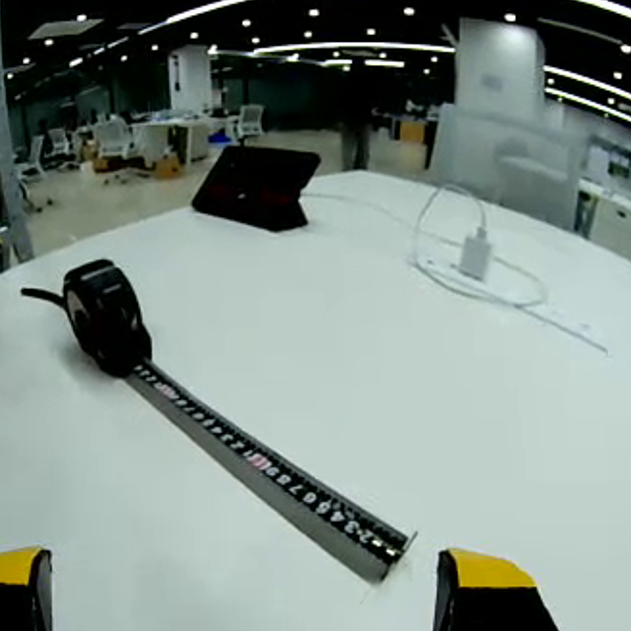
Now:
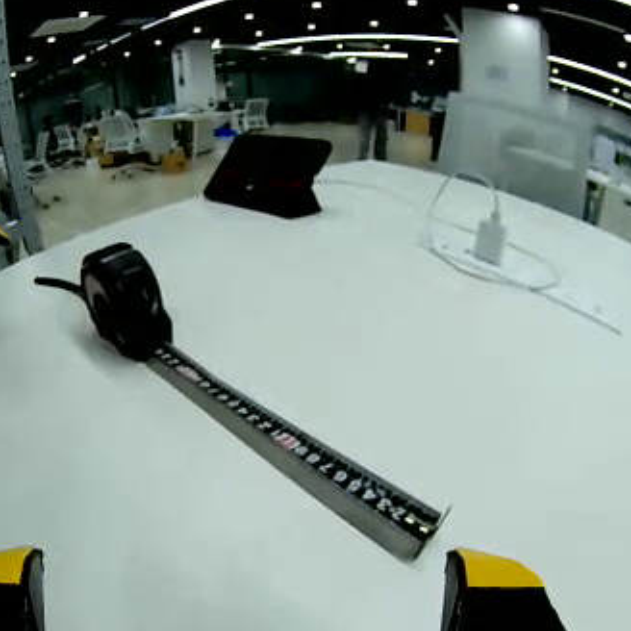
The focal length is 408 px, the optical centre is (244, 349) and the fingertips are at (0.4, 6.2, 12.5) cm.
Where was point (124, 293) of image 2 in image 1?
[103, 311]
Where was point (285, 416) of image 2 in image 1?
[257, 437]
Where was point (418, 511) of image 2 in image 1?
[385, 534]
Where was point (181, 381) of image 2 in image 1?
[159, 399]
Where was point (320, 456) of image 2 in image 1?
[290, 478]
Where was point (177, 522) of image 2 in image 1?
[152, 538]
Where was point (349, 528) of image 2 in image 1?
[318, 549]
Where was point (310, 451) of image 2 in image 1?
[281, 472]
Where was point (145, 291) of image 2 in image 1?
[124, 309]
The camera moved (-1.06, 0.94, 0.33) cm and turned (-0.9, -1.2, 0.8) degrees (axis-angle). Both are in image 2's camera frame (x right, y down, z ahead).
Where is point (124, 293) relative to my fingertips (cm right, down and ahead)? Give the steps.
In image 1: (103, 311)
Lens distortion: too large to triangulate
Depth by eye ≈ 30.7 cm
Right of the camera ≈ -9.4 cm
Down from the camera ≈ -4.4 cm
Offset = (right, down, depth) − fingertips = (-9.4, -4.4, 30.7) − (0.4, 6.2, 12.5) = (-9.8, -10.6, 18.2) cm
Between the fingers? no
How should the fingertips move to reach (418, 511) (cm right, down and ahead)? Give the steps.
In image 1: (385, 534)
Lens distortion: too large to triangulate
Depth by eye ≈ 19.1 cm
Right of the camera ≈ 9.3 cm
Down from the camera ≈ 8.6 cm
Offset = (right, down, depth) − fingertips = (9.3, 8.6, 19.1) − (0.4, 6.2, 12.5) = (8.9, 2.4, 6.6) cm
Between the fingers? no
